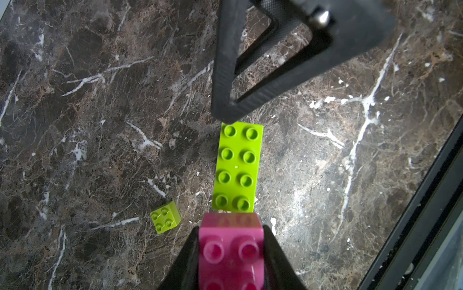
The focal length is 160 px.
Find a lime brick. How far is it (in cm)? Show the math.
Location: (240, 143)
Endpoints: (216, 164), (258, 169)
Size in pixels = sqrt((258 - 216)^2 + (169 - 164)^2) = 42 px
Real size ≈ 3.0 cm
Depth = focal length * real size / size in pixels = 160 * 3.0 / 42 = 11.4 cm
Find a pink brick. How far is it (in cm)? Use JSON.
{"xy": [230, 233], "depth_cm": 7.2}
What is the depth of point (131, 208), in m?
0.259
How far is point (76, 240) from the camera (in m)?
0.266
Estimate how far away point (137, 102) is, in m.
0.261
